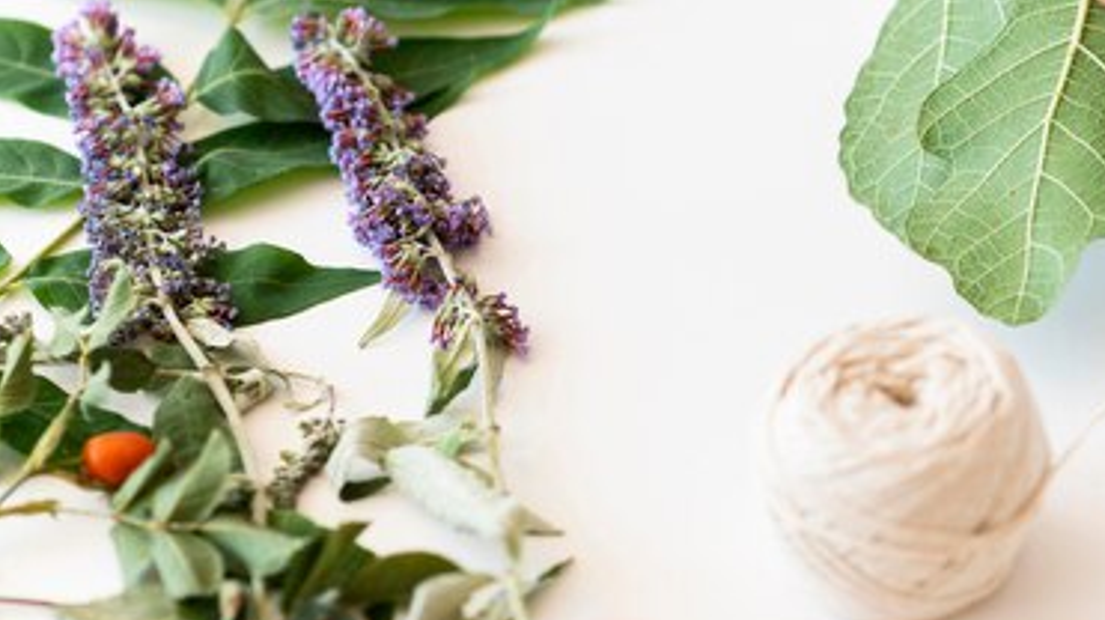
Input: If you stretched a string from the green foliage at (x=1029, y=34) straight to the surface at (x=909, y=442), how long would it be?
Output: 0.122 metres
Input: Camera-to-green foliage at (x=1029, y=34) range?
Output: 0.704 metres
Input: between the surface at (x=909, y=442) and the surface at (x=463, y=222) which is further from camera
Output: the surface at (x=463, y=222)
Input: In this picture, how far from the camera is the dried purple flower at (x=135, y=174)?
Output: 0.721 metres
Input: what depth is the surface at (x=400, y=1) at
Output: 0.786 metres
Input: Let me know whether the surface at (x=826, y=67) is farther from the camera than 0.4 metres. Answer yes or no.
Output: yes
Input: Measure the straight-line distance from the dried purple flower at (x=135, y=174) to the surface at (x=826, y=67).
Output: 0.159 metres
